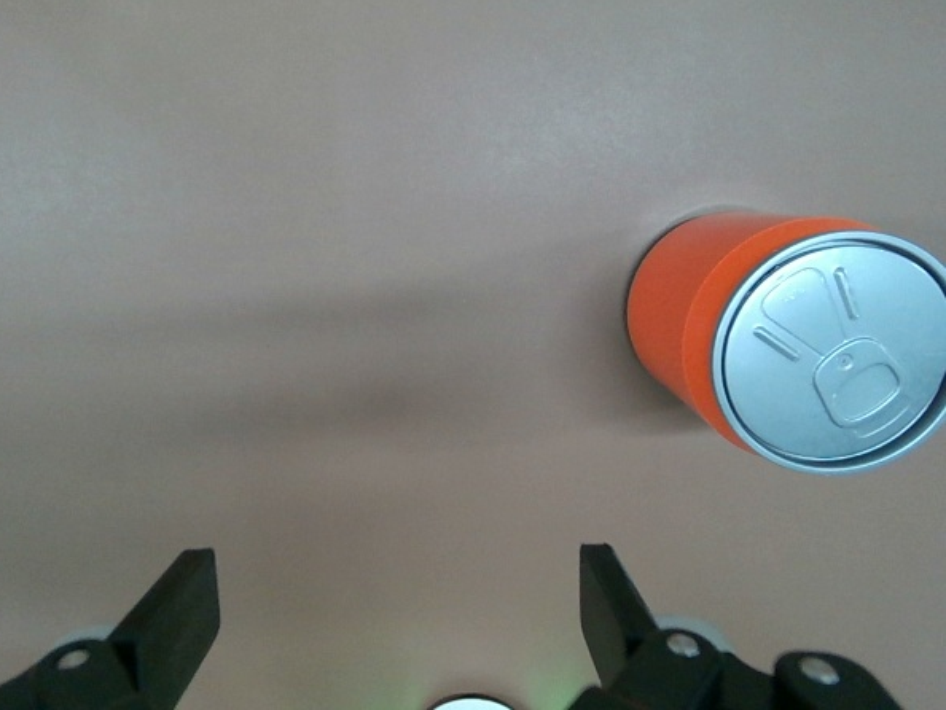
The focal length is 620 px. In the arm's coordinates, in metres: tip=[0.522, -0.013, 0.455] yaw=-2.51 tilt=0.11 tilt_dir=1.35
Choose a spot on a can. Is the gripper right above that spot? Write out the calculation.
Can: pixel (795, 328)
Spot straight below the gripper: (463, 302)
Offset right in the picture ≈ 0.227 m
Offset up in the picture ≈ 0.011 m, after correcting for the viewing angle (in raw pixels, the point is below the landing spot)
Picture right, in the arm's axes = (cos(yaw), sin(yaw)) = (cos(-2.51), sin(-2.51)) = (-0.807, -0.590)
Picture up, in the arm's axes = (-sin(yaw), cos(yaw)) = (0.590, -0.807)
Move = offset right × picture right + offset up × picture up = 0.227 × (-0.807, -0.590) + 0.011 × (0.590, -0.807) = (-0.177, -0.143) m
New position = tip + move = (0.522, -0.013) + (-0.177, -0.143) = (0.345, -0.156) m
Length of the move = √((-0.177)² + (-0.143)²) = 0.228 m
Lined up (within 0.02 m)? 0.228 ≥ 0.02, so no
